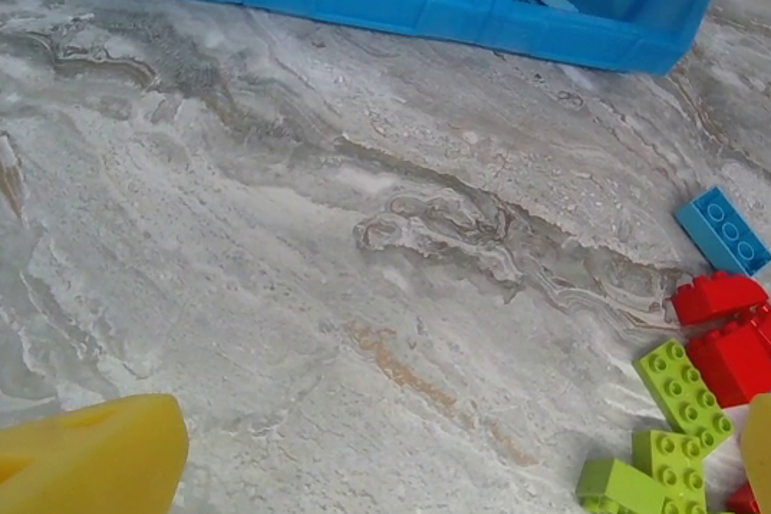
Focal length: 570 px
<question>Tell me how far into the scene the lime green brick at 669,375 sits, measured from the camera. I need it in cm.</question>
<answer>34</answer>
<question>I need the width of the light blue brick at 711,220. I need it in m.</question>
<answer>0.04</answer>
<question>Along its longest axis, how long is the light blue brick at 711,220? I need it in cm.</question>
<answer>6</answer>
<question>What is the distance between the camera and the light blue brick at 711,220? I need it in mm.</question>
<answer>386</answer>
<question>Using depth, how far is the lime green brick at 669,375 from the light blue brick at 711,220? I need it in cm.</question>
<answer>12</answer>
